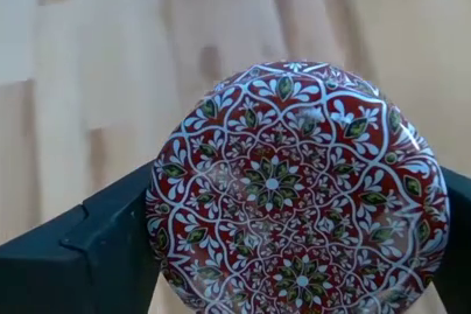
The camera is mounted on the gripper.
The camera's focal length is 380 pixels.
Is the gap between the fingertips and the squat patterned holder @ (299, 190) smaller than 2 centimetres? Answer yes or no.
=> No
